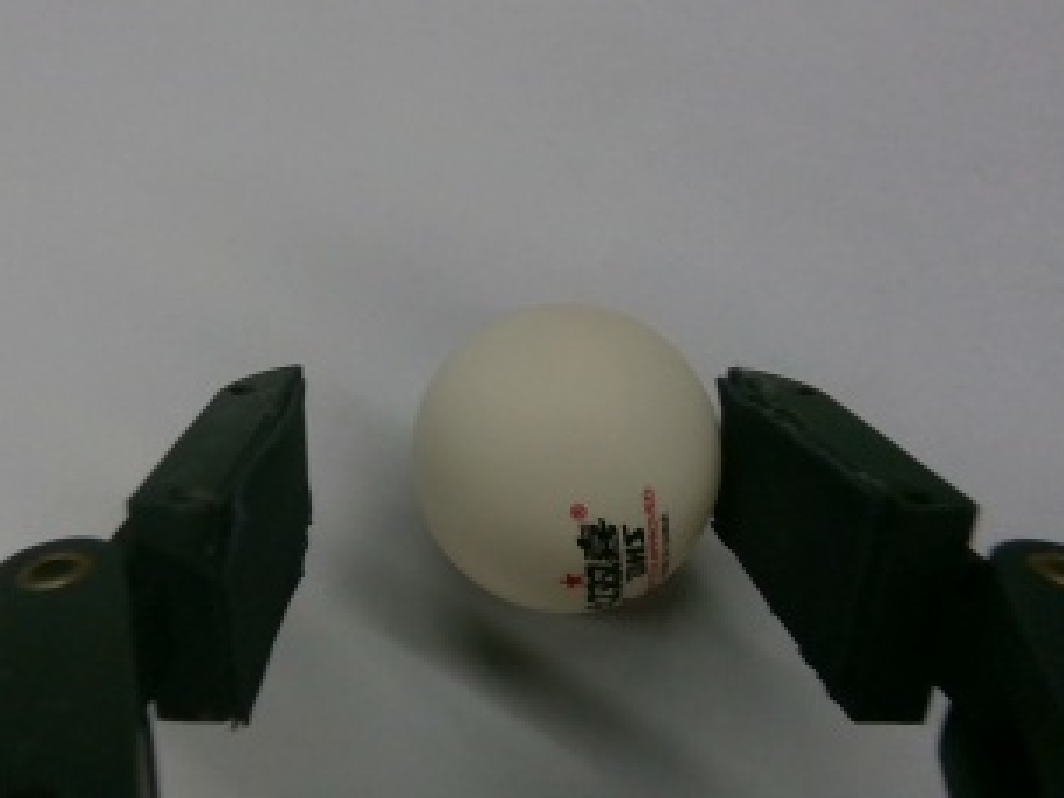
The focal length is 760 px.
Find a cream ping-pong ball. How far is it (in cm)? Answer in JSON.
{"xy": [568, 432], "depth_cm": 8.6}
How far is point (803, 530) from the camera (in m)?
0.076
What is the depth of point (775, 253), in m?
0.141
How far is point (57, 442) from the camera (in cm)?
12.4
